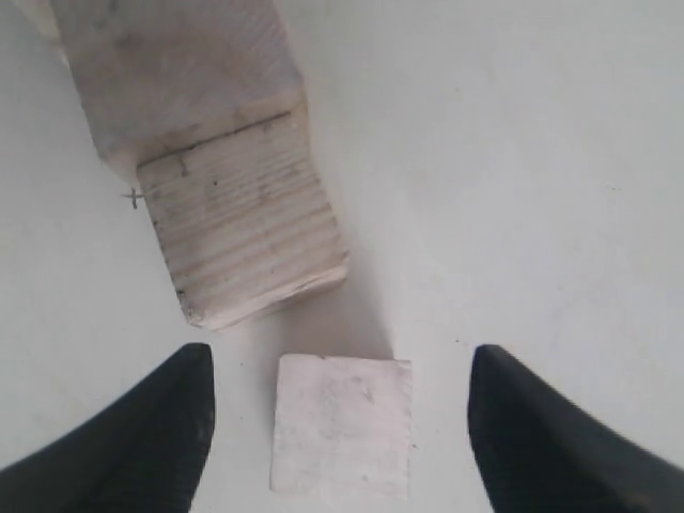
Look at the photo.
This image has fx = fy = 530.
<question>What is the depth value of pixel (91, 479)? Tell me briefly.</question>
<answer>That's 6.7 centimetres.</answer>
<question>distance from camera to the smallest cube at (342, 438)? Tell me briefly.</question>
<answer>Maybe 14.8 centimetres.</answer>
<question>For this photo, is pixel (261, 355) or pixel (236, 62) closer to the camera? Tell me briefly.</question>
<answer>Pixel (236, 62) is closer to the camera.</answer>
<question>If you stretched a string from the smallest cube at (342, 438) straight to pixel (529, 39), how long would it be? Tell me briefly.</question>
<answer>roughly 17.2 centimetres</answer>
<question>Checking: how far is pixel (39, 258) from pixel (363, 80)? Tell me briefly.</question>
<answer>roughly 14.2 centimetres</answer>
